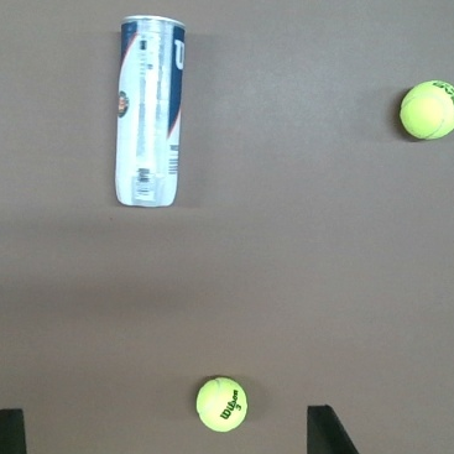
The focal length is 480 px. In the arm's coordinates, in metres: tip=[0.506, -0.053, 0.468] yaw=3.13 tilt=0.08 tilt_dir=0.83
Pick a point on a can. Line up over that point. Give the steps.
Can: at (150, 110)
Where the gripper would land: (206, 221)
Offset right in the picture ≈ -0.061 m
Offset up in the picture ≈ 0.136 m
Picture right, in the arm's axes = (cos(yaw), sin(yaw)) = (cos(3.13), sin(3.13)) = (-1.000, 0.012)
Picture up, in the arm's axes = (-sin(yaw), cos(yaw)) = (-0.012, -1.000)
Move = offset right * picture right + offset up * picture up = -0.061 * (-1.000, 0.012) + 0.136 * (-0.012, -1.000) = (0.059, -0.137) m
Target = tip + move = (0.506, -0.053) + (0.059, -0.137) = (0.565, -0.190) m
Distance to move = sqrt(0.059^2 + (-0.137)^2) = 0.149 m
Lined up already (within 0.02 m)? 0.149 >= 0.02, so no
